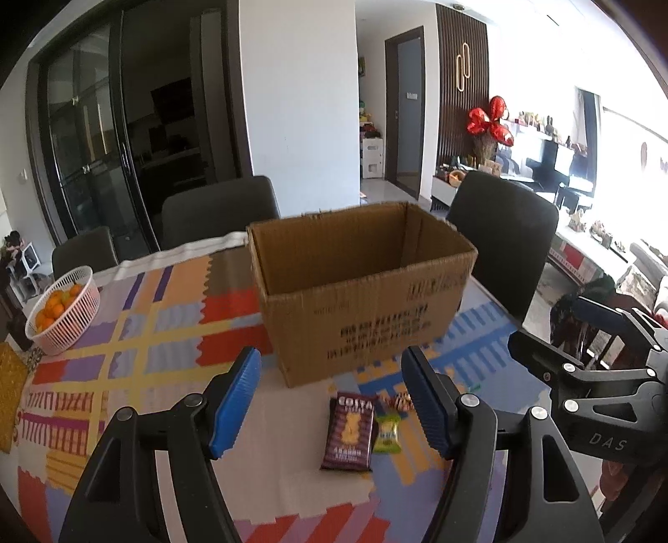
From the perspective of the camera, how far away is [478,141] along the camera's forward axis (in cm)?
201.7

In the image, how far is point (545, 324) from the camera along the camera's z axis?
3.919ft

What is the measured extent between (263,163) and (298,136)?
0.23m

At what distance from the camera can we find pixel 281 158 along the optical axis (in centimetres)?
121.6

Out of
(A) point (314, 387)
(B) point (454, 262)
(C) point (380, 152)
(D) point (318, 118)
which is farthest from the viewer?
(C) point (380, 152)

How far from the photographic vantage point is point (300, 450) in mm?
233

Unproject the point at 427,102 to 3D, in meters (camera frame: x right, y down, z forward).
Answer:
(0.972, -1.835, 1.983)

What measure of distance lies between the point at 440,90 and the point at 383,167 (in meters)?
1.67

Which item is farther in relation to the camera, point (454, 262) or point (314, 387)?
point (314, 387)

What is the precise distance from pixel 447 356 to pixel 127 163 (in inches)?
66.98

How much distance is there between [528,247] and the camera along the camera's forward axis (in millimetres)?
567

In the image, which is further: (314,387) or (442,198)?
(442,198)

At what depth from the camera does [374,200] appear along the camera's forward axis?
2.78 metres

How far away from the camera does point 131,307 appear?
0.42 m

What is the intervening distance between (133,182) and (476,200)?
1716 mm

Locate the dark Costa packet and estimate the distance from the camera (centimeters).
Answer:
(350, 432), 23.1 centimeters

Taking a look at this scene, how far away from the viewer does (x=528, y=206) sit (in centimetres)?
55.5

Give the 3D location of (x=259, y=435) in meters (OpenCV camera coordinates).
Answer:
(-0.080, 0.170, 0.244)
